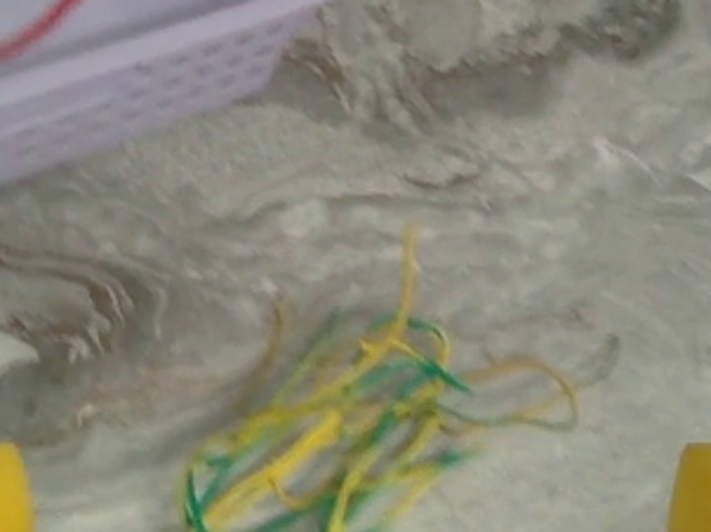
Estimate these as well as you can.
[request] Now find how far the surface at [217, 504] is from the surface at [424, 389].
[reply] It comes to 9.4 centimetres.
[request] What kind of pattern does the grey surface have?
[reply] Marble-like swirls and veins
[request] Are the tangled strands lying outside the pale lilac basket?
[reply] Yes, they are
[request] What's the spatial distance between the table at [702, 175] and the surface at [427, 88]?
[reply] Around 15.5 centimetres, point to point.
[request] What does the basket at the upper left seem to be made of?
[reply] Plastic
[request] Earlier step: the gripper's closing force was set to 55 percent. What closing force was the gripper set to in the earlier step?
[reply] The gripper's closing force was set to 55 percent.
